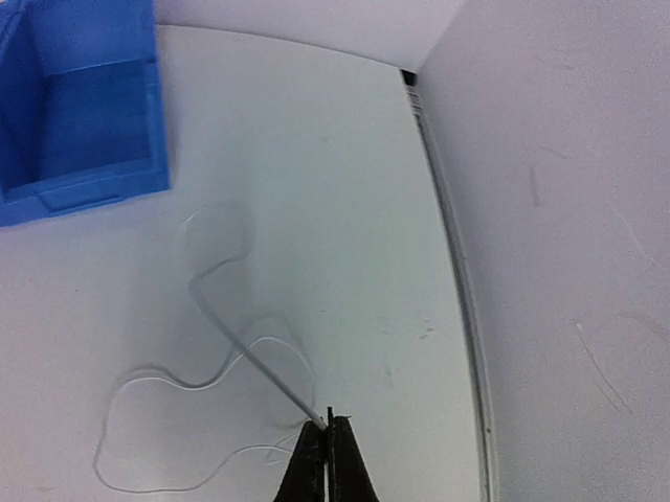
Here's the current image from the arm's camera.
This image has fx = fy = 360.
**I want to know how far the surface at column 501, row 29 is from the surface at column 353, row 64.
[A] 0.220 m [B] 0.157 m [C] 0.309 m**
[A] 0.220 m

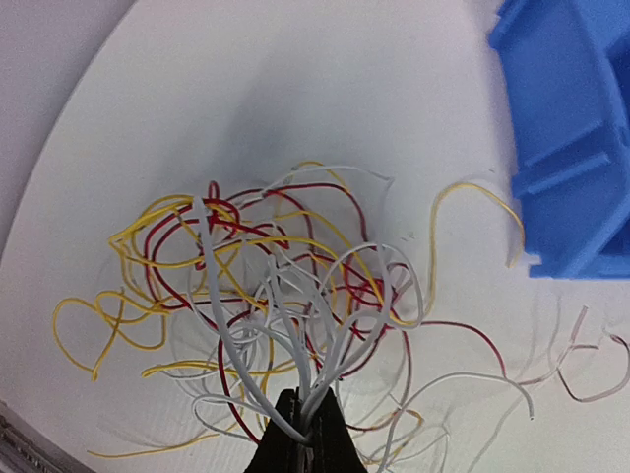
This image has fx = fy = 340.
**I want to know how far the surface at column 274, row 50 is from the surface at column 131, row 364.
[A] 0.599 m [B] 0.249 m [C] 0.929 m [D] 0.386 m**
[B] 0.249 m

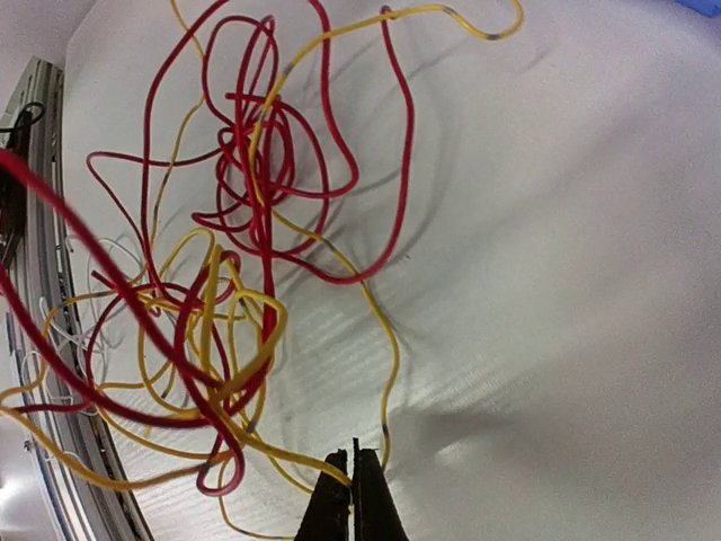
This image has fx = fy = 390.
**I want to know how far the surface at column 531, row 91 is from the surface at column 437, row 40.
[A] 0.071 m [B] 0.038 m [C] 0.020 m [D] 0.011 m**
[B] 0.038 m

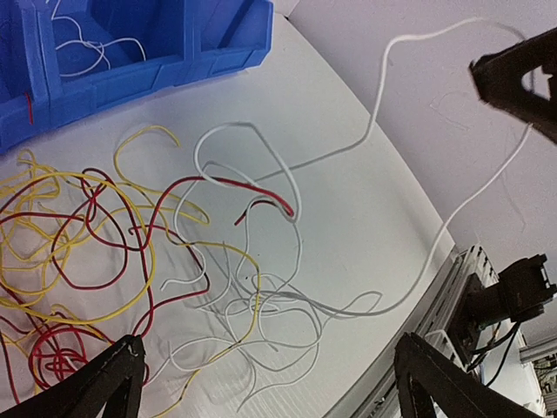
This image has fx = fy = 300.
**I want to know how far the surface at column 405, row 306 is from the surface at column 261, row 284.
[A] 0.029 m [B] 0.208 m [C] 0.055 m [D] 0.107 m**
[B] 0.208 m

